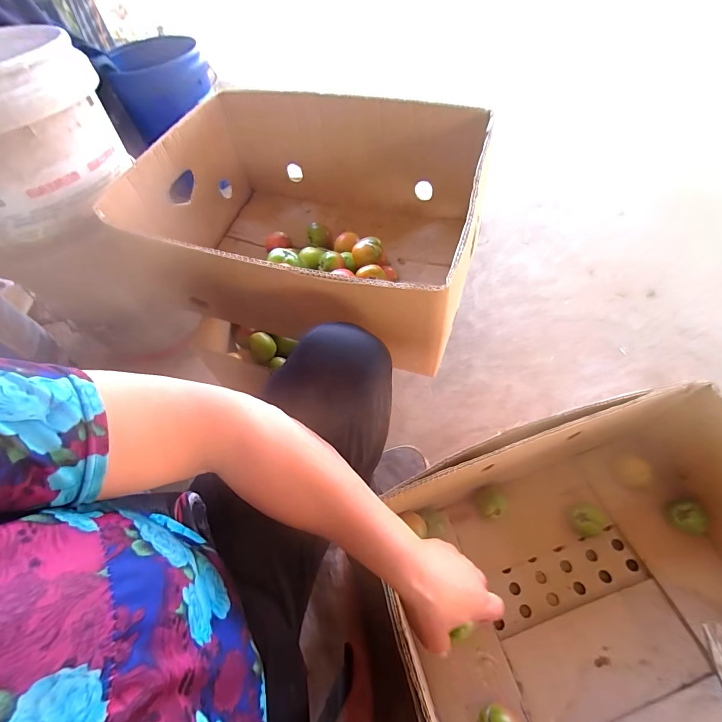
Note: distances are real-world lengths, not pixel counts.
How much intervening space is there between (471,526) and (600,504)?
0.22m

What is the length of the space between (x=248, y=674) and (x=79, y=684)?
0.13 m

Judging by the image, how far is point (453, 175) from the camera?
61.0cm

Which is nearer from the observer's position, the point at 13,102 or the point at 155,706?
the point at 155,706

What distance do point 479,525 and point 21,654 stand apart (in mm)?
604

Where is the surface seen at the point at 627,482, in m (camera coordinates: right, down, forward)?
(0.448, 0.205, 0.584)

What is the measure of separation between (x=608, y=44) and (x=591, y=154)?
0.27 metres

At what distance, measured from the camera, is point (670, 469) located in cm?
55.3

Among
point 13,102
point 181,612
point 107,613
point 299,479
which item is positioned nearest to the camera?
point 107,613

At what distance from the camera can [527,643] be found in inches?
20.47

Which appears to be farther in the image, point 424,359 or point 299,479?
point 424,359

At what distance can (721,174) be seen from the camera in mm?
898

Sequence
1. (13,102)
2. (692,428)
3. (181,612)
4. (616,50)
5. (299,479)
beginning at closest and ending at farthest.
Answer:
(181,612)
(299,479)
(13,102)
(692,428)
(616,50)

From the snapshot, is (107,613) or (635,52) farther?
(635,52)

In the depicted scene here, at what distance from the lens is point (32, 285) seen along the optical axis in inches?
23.38

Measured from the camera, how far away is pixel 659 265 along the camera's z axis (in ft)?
2.96

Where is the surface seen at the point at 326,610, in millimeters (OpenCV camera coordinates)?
(-50, 354, 493)

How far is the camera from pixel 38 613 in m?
0.15

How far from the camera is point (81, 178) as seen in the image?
0.52 meters

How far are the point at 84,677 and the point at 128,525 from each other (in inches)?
2.88

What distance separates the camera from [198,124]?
604 mm

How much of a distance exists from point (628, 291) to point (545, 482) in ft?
1.86

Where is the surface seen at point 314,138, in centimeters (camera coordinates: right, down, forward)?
(-8.8, -41.5, 64.7)
